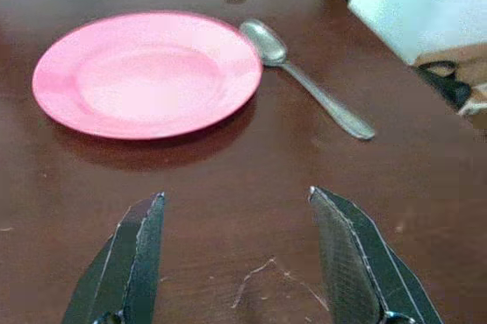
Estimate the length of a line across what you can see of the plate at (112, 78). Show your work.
True size ≈ 20.0 cm
Endpoints: (32, 87), (260, 64)
Size in pixels = √((260 - 32)² + (87 - 64)²) = 229 px
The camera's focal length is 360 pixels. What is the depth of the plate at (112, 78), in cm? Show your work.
Depth = focal length · true size / size in pixels = 360 · 20.0 / 229 = 31.4 cm
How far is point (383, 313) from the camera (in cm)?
6.7
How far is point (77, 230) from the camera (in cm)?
22.2
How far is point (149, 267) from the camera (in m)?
0.08
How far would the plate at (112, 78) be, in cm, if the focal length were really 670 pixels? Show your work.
Depth = focal length · true size / size in pixels = 670 · 20.0 / 229 = 58.5 cm
